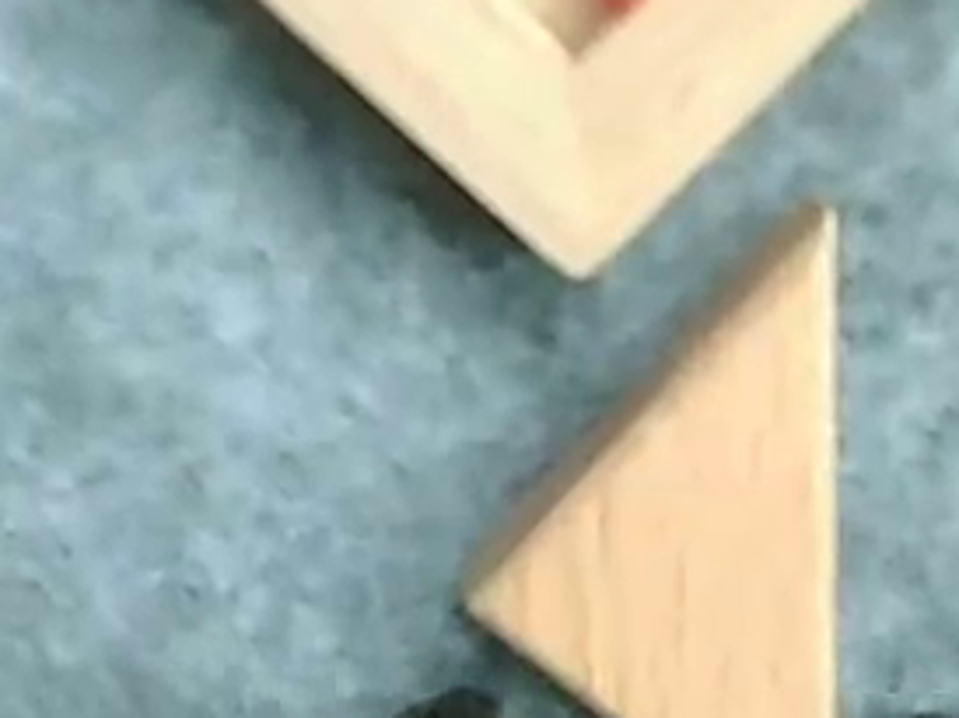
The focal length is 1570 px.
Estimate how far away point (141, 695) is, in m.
0.116
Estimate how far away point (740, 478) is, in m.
0.103
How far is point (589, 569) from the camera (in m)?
0.106
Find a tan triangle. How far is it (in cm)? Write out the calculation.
Position in the image: (656, 579)
Endpoints: (495, 542), (834, 542)
Size in pixels = 834 − 495 = 339 px
True size ≈ 2.3 cm
Depth = focal length × true size ÷ size in pixels = 1570 × 2.3 ÷ 339 = 10.7 cm
